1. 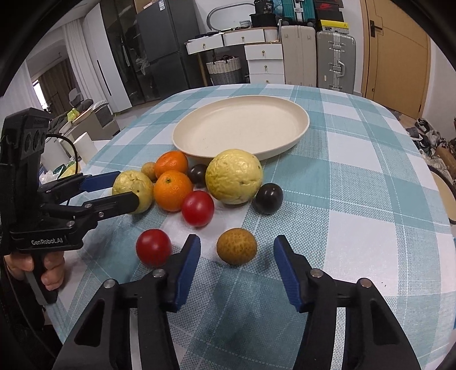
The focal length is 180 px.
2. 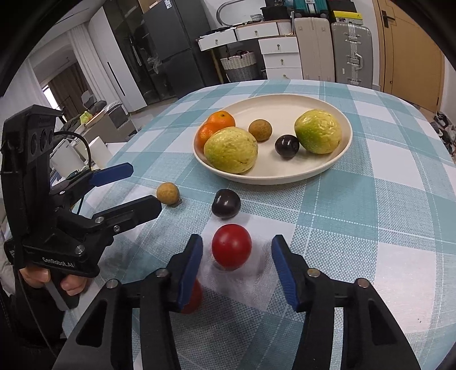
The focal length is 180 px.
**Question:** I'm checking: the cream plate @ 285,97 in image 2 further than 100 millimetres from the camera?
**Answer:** yes

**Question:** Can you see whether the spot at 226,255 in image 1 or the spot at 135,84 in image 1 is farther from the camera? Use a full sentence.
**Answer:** When the spot at 226,255 in image 1 and the spot at 135,84 in image 1 are compared by camera distance, the farther is the spot at 135,84 in image 1.

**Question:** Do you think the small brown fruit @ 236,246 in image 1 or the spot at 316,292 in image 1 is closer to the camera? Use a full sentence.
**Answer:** Looking at the small brown fruit @ 236,246 in image 1 and the spot at 316,292 in image 1, what sits nearer the lens is the spot at 316,292 in image 1.

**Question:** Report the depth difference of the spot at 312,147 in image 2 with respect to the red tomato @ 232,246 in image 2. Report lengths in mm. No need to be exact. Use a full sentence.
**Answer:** How much farther the spot at 312,147 in image 2 is than the red tomato @ 232,246 in image 2 from the camera: 47 millimetres.

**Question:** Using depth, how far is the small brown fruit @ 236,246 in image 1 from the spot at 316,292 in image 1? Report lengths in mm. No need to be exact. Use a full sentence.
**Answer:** A string stretched from the small brown fruit @ 236,246 in image 1 to the spot at 316,292 in image 1 would measure 63 millimetres.

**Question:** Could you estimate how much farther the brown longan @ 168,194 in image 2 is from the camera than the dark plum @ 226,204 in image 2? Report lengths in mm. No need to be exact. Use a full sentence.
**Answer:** The difference in camera distance, the brown longan @ 168,194 in image 2 minus the dark plum @ 226,204 in image 2, is 28 millimetres.

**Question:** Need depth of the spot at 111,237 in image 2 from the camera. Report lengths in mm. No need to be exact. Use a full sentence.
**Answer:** The spot at 111,237 in image 2 sits 117 millimetres from the camera.

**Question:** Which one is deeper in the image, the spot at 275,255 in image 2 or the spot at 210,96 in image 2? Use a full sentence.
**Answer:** Between the spot at 210,96 in image 2 and the spot at 275,255 in image 2, the one lying at greater depth is the spot at 210,96 in image 2.

